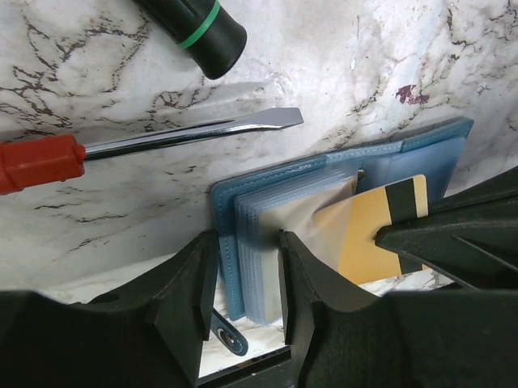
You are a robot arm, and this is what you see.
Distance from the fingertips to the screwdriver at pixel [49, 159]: 87 mm.
